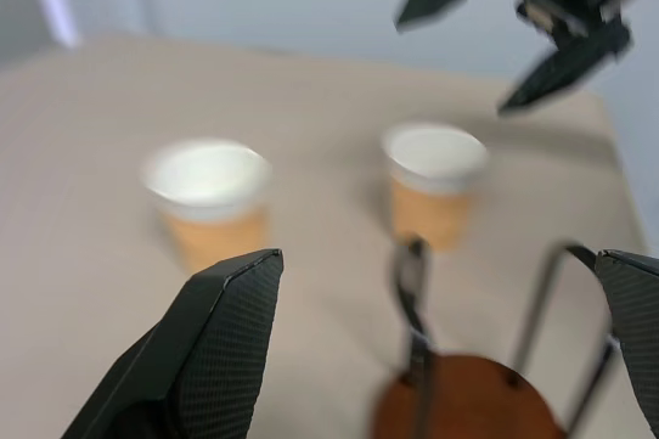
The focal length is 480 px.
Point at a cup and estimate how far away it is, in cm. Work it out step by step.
Pixel: (196, 210)
Endpoints: (161, 216), (269, 177)
Size in pixels = sqrt((269 - 161)^2 + (216 - 177)^2) = 115 px
Actual size: about 7.2 cm
Distance = focal length * actual size / size in pixels = 480 * 7.2 / 115 = 30.1 cm
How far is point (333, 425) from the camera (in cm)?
25.3
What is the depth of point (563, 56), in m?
0.228
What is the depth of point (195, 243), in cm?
31.2
